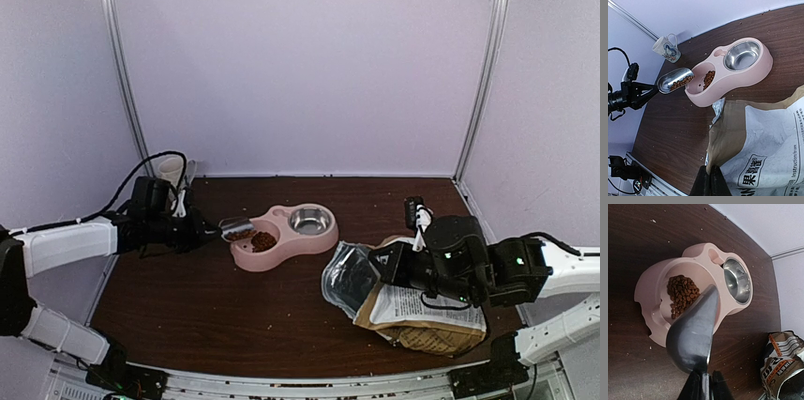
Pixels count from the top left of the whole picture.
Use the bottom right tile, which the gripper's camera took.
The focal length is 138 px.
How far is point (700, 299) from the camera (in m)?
0.122
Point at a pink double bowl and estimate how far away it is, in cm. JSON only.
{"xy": [647, 291], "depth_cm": 17.5}
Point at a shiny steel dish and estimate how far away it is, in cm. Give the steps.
Position in the image: (737, 280)
Endpoints: (730, 258), (744, 302)
Span in the image = √((744 − 730)² + (302 − 258)²) = 46 px
Actual span ≈ 11.5 cm
Distance = focal length × actual span / span in the image = 138 × 11.5 / 46 = 34.5 cm
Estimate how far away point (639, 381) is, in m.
0.176
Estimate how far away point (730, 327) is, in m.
0.353
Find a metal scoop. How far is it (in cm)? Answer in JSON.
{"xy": [693, 334], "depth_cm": 9.6}
